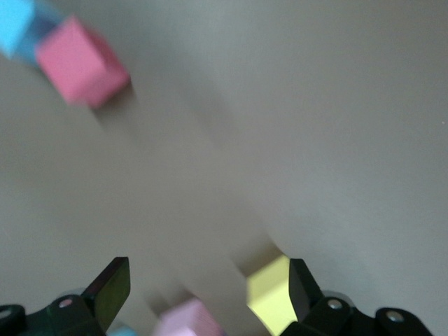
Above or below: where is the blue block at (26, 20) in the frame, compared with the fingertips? above
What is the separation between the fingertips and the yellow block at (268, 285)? about 7.5 inches
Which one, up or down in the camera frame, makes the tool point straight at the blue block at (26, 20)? up
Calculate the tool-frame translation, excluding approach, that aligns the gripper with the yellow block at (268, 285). 2.4 inches right and 3.6 inches down
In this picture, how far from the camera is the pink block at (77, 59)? about 11.2 inches
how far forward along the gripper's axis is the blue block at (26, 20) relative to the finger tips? about 5.5 inches
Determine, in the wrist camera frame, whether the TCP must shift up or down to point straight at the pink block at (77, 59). up
